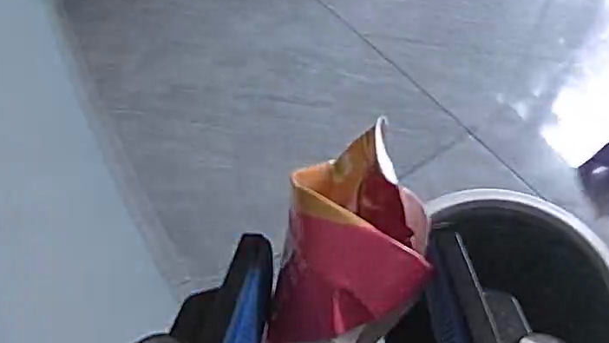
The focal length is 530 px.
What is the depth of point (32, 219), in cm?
20.9
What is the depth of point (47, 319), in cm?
18.0
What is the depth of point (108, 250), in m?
0.20
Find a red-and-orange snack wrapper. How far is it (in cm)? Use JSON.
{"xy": [355, 266], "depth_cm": 10.5}
